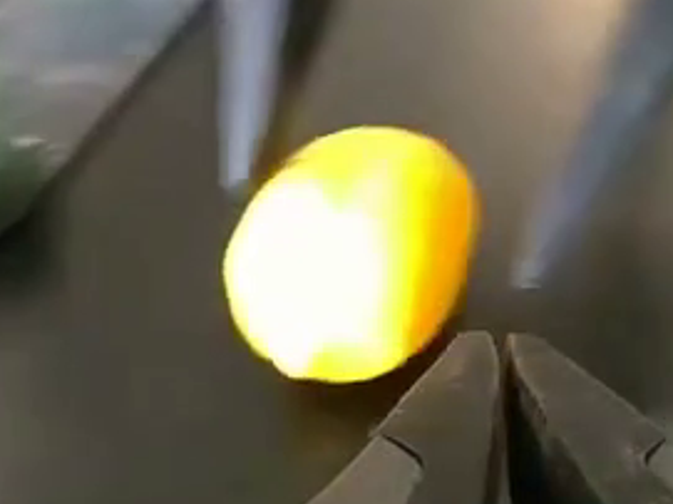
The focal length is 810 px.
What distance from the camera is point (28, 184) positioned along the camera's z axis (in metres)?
0.244

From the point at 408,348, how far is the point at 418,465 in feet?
0.324

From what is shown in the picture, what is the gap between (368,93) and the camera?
266 mm

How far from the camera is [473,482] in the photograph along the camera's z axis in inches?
2.53

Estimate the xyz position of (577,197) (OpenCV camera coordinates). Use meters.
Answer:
(0.046, -0.010, 0.148)

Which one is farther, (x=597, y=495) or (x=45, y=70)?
(x=45, y=70)

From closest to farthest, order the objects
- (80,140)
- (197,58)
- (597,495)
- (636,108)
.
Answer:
(597,495)
(636,108)
(80,140)
(197,58)

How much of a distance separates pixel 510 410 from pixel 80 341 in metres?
0.145

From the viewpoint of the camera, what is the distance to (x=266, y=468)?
0.574 feet

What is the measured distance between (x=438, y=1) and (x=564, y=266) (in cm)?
14.2

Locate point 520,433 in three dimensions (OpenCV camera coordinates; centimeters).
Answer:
(2.0, 2.0, 8.6)

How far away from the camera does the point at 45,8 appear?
235 millimetres

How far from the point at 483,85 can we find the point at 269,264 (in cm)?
13.2

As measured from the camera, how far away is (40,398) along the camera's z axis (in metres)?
0.196

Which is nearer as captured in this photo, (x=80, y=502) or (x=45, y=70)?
(x=80, y=502)

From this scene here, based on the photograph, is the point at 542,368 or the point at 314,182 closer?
the point at 542,368

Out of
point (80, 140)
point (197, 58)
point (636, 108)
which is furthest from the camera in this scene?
point (197, 58)

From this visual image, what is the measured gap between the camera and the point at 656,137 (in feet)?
0.763

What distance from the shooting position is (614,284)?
19.7cm

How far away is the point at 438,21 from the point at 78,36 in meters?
0.124

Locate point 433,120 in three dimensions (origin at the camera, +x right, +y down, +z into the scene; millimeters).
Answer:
(31, -41, 251)

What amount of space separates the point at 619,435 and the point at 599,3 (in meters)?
0.254

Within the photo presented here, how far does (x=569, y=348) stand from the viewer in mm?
185
